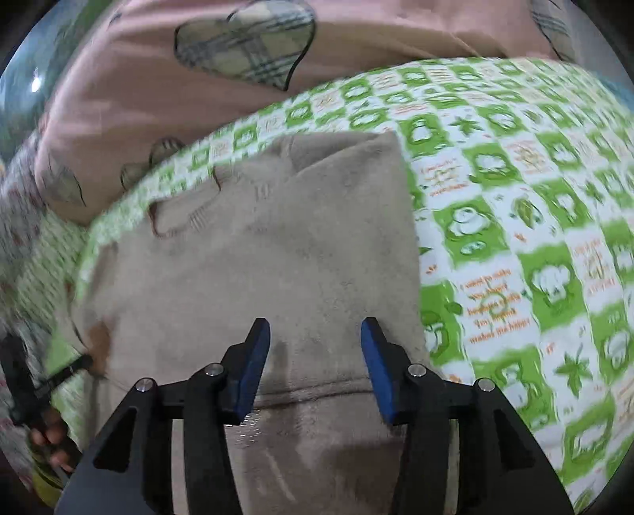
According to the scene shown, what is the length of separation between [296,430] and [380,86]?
0.339m

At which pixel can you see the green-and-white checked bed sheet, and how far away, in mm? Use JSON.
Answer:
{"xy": [515, 222], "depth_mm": 105}

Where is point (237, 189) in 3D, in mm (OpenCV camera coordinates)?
(-78, -73, 231)

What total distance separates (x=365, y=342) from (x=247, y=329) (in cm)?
8.8

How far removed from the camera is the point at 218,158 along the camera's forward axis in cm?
29.7

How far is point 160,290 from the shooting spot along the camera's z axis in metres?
0.214

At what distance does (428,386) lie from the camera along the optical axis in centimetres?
6.6

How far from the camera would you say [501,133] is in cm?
13.3

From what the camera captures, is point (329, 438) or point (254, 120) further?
point (254, 120)

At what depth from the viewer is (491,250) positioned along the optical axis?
0.107 m

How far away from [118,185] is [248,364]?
21.73 inches

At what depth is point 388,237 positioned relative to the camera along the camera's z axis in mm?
135

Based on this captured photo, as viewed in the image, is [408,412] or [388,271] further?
[388,271]

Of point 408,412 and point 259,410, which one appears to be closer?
point 408,412

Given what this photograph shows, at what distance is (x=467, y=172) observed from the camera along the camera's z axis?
13.5 centimetres

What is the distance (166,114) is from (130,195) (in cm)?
19.8

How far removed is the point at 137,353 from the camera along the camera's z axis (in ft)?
0.628

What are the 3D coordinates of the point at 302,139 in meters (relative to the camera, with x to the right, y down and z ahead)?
(-0.011, -0.100, 0.181)
